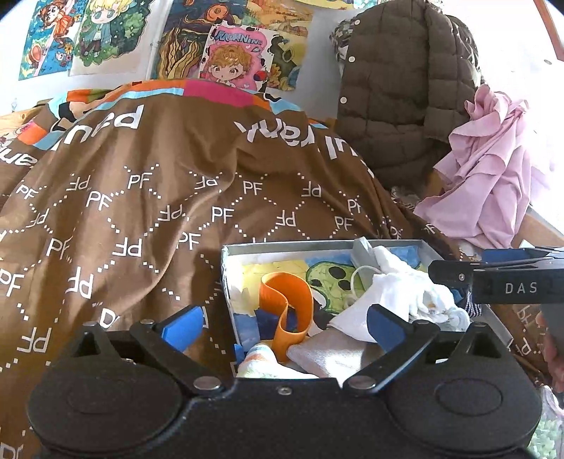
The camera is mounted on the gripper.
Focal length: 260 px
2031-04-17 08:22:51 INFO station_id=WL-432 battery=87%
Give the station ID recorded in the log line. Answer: The station ID is WL-432.
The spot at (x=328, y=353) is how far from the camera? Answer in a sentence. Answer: The camera depth at the spot at (x=328, y=353) is 20.1 cm.
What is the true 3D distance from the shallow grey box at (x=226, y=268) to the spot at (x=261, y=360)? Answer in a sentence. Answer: The 3D distance between the shallow grey box at (x=226, y=268) and the spot at (x=261, y=360) comes to 14.5 cm.
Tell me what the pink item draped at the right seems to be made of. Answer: Soft fabric
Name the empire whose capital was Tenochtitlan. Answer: The Aztec Empire
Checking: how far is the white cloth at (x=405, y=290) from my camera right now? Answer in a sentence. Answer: Judging by eye, the white cloth at (x=405, y=290) is 23.3 cm from the camera.
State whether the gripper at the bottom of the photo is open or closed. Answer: The gripper is open.
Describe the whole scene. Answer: A grey box holding crumpled white cloths and a curled orange item sits in front of a large brown cover printed with white letters. Colourful cartoon pictures hang on the pale wall behind, with a dark quilted garment and pink material to the right. Black gripper parts with blue pads fill the bottom of the view.
